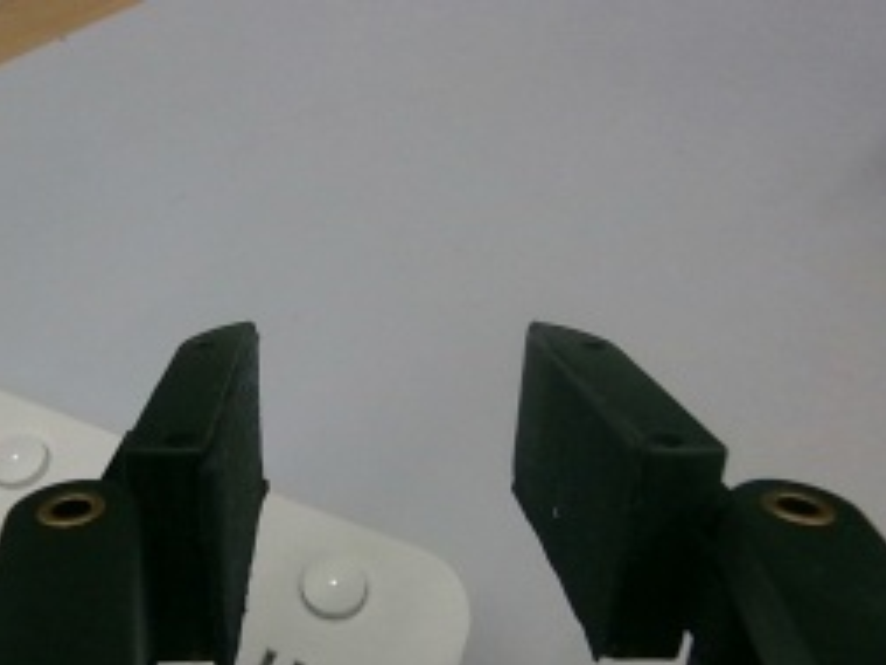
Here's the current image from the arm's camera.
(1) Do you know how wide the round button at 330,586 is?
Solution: 0.014 metres.
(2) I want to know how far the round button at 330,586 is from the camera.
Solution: 0.170 metres.
